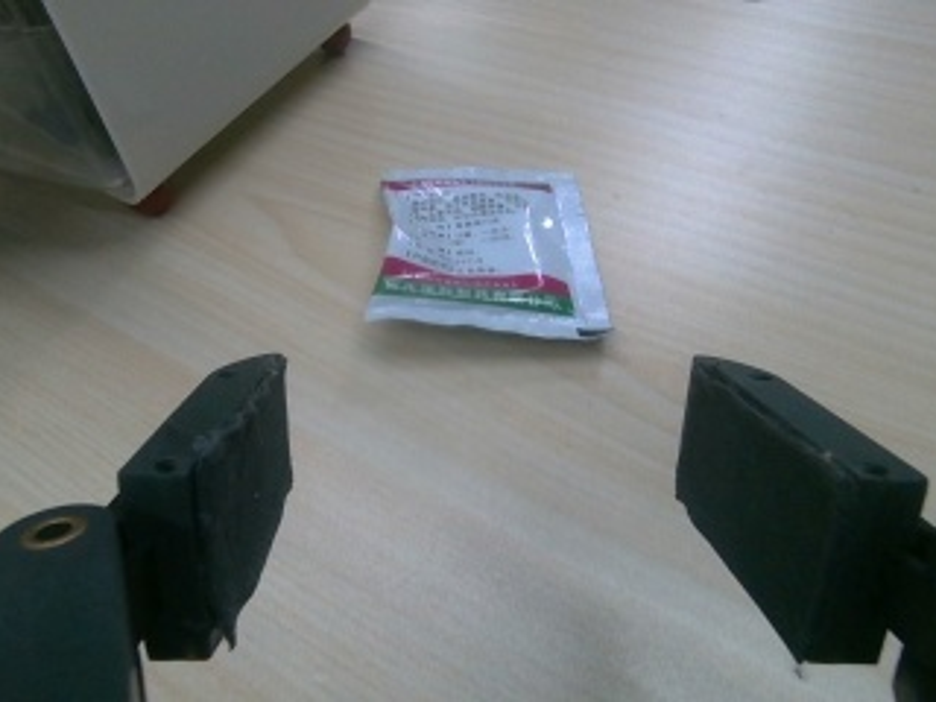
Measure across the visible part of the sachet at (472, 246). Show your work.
Physical size ≈ 6.5 cm
Endpoints: (387, 238), (596, 260)
Size in the image = sqrt((596 - 387)^2 + (260 - 238)^2) = 210 px
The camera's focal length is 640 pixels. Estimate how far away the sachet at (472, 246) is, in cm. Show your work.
Depth = focal length * physical size / size in the image = 640 * 6.5 / 210 = 19.8 cm
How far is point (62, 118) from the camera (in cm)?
18.2
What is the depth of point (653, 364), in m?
0.176
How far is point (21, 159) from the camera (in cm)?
20.0
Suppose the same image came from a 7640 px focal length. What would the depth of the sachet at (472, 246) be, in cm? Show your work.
Depth = focal length * physical size / size in the image = 7640 * 6.5 / 210 = 236.5 cm
